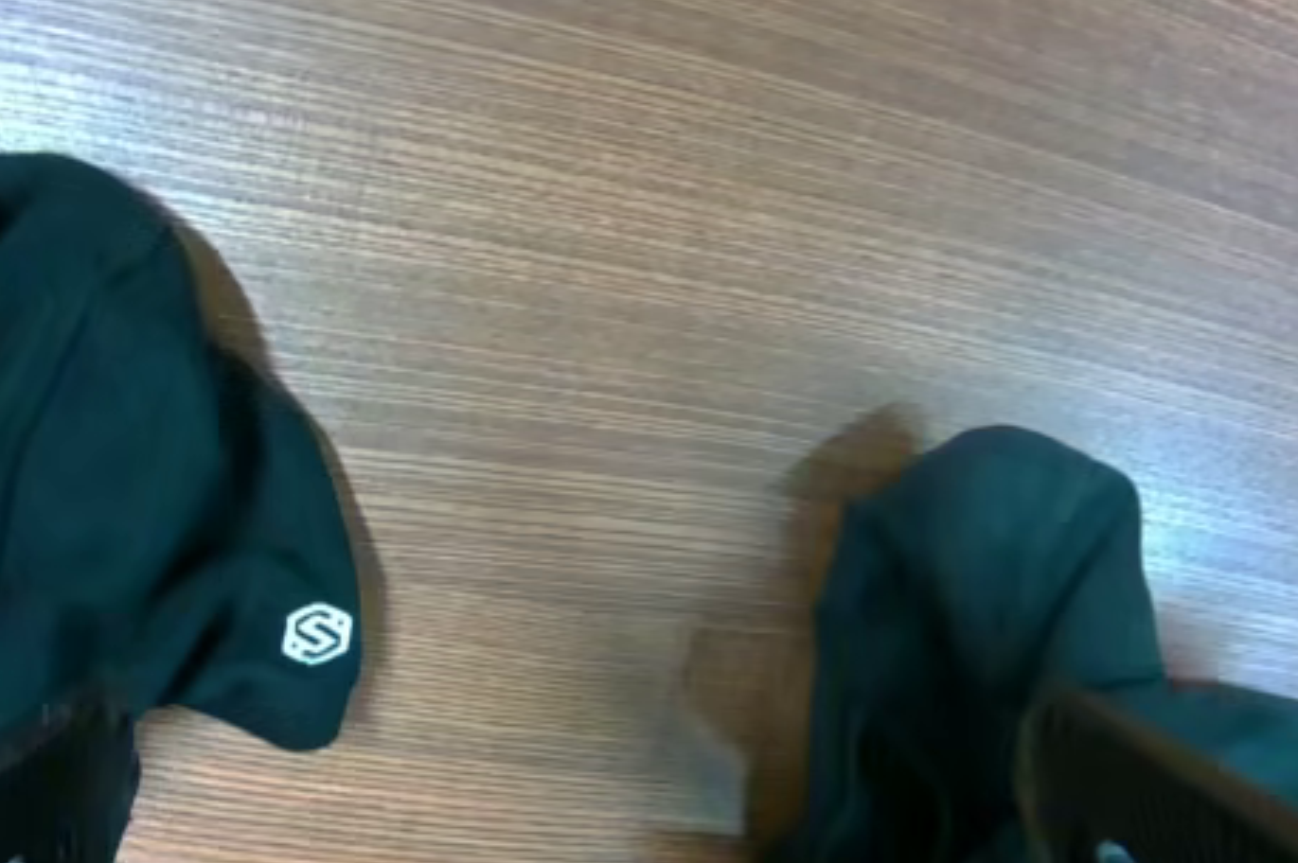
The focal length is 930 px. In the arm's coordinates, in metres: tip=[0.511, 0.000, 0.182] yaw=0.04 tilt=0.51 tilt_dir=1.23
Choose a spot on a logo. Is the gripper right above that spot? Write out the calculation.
Logo: at (319, 628)
Where the gripper would land: (449, 518)
Gap right in the picture: about -0.037 m
Gap up in the picture: about -0.028 m
Picture right, in the arm's axes = (cos(yaw), sin(yaw)) = (cos(0.04), sin(0.04)) = (0.999, 0.040)
Picture up, in the arm's axes = (-sin(yaw), cos(yaw)) = (-0.040, 0.999)
Move = gap right * picture right + gap up * picture up = -0.037 * (0.999, 0.040) + (-0.028) * (-0.040, 0.999) = (-0.036, -0.029) m
Goal = tip + move = (0.511, 0.000) + (-0.036, -0.029) = (0.475, -0.029) m
Distance to move = sqrt((-0.036)^2 + (-0.029)^2) = 0.046 m
Lined up (within 0.02 m)? 0.046 >= 0.02, so no
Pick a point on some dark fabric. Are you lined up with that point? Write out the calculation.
Dark fabric: at (24, 501)
Where the gripper would land: (449, 518)
Gap right in the picture: about -0.107 m
Gap up in the picture: about 0.010 m
Picture right, in the arm's axes = (cos(yaw), sin(yaw)) = (cos(0.04), sin(0.04)) = (0.999, 0.040)
Picture up, in the arm's axes = (-sin(yaw), cos(yaw)) = (-0.040, 0.999)
Move = gap right * picture right + gap up * picture up = -0.107 * (0.999, 0.040) + 0.010 * (-0.040, 0.999) = (-0.107, 0.006) m
Goal = tip + move = (0.511, 0.000) + (-0.107, 0.006) = (0.404, 0.006) m
Distance to move = sqrt((-0.107)^2 + 0.006^2) = 0.107 m
Lined up (within 0.02 m)? 0.107 >= 0.02, so no
